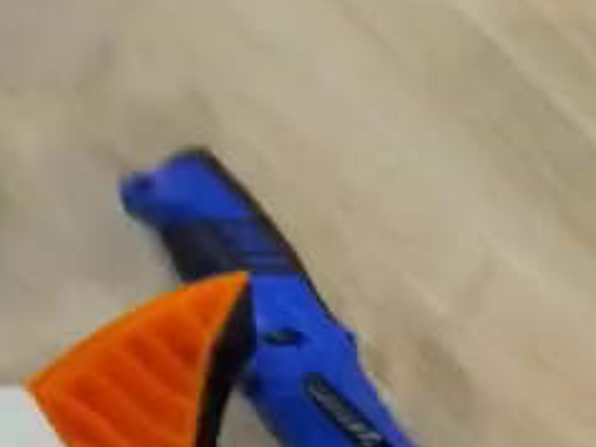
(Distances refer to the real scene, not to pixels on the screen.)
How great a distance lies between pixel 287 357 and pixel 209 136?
0.112 m

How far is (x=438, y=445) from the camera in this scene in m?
0.452

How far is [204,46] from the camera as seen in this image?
0.441 meters

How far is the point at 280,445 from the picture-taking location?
0.405 m

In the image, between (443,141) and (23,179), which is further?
(443,141)

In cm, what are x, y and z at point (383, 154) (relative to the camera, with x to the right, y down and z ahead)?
(4.3, -3.5, 46.3)

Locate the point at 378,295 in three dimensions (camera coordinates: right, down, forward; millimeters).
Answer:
(40, 35, 452)

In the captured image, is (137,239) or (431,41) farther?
(431,41)

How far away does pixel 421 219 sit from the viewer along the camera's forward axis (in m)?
0.465

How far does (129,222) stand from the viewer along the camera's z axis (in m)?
0.421

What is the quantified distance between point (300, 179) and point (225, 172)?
0.171ft

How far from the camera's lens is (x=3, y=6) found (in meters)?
0.416

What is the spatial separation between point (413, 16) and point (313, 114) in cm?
7.9

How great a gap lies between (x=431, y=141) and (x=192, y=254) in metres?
0.146

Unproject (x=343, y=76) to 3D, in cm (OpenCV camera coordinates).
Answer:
(2.3, -7.3, 46.1)

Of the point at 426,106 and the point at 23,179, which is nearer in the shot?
the point at 23,179

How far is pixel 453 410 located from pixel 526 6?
0.225 meters

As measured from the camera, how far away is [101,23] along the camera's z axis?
1.405 feet

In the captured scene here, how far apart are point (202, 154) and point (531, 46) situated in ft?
0.672

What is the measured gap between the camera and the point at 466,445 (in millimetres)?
456

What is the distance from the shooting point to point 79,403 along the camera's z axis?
150mm
